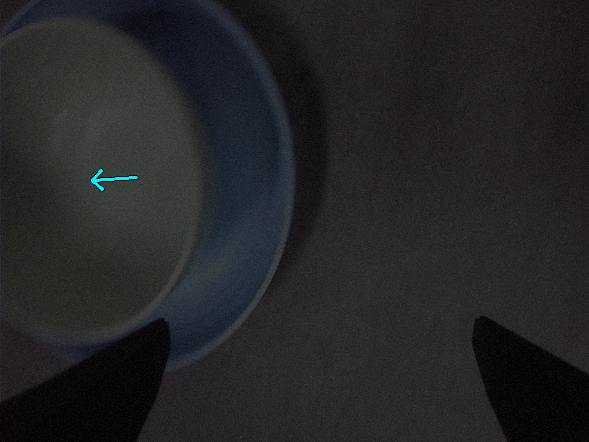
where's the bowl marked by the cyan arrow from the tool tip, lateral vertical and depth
left: 13.1 cm, then up: 0.5 cm, then forward: 14.2 cm

